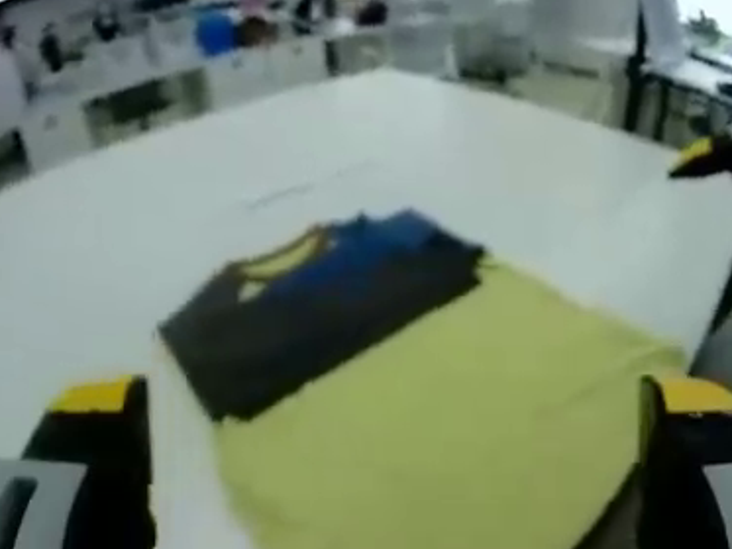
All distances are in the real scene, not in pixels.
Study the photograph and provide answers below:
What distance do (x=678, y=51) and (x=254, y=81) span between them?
219.4 centimetres

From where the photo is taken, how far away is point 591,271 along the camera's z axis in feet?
1.389

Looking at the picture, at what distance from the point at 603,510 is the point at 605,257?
308 millimetres

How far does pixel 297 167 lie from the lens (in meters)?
0.700

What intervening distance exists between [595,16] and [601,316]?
4.798m

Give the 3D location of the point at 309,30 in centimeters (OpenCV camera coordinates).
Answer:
(-41.4, -164.4, 247.9)

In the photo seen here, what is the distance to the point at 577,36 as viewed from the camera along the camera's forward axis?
12.294ft

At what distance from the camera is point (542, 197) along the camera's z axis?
0.559m

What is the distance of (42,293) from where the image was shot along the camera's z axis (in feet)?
1.495

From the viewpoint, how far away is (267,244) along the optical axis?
1.717 ft

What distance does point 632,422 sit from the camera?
10.78 inches

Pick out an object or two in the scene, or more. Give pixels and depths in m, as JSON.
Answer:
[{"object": "pale yellow template", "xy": [444, 444], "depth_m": 0.292}, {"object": "garment", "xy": [316, 304], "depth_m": 0.423}]

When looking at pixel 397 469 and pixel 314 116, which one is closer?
pixel 397 469

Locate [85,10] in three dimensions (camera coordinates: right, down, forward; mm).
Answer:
(-4075, -3437, 3979)

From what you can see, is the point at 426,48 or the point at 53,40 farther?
the point at 53,40

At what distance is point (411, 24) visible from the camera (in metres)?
2.460

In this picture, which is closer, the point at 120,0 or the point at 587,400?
the point at 587,400

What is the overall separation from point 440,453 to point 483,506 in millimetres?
54
